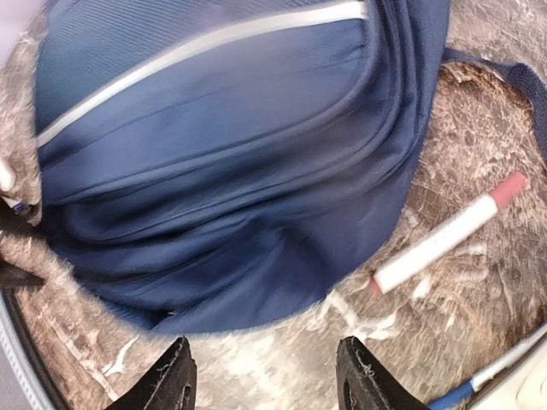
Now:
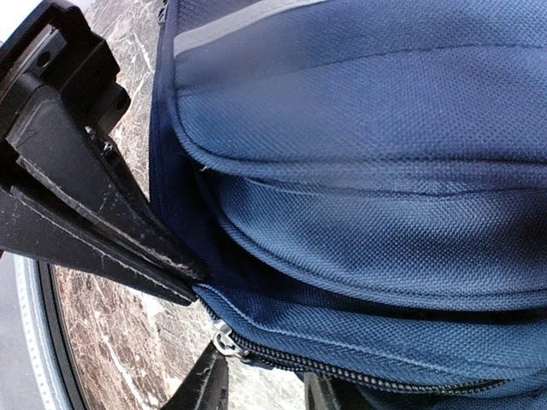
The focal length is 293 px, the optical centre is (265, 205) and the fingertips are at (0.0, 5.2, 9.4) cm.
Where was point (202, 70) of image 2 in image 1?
[53, 152]
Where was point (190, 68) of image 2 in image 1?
[45, 153]
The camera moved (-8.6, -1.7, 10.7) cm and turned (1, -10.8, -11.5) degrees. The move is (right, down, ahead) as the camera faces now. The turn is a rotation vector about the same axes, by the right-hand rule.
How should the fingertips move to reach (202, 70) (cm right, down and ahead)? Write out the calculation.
In image 1: (53, 152)
Lens distortion: too large to triangulate
Estimated depth ≈ 8.6 cm
Right of the camera ≈ -2.0 cm
Down from the camera ≈ -4.3 cm
From the fingertips = (right, down, depth) - fingertips = (-2.0, -4.3, 8.6) - (0.0, 5.2, 9.4) = (-2.0, -9.5, -0.8) cm
If I closed now, would that point be between the fingertips? no
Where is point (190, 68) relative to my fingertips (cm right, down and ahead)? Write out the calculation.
In image 1: (45, 153)
Lens distortion: too large to triangulate
Estimated depth ≈ 8.8 cm
Right of the camera ≈ -2.5 cm
Down from the camera ≈ -4.6 cm
From the fingertips = (right, down, depth) - fingertips = (-2.5, -4.6, 8.8) - (0.0, 5.2, 9.4) = (-2.5, -9.8, -0.6) cm
If I closed now, would that point be between the fingertips? no
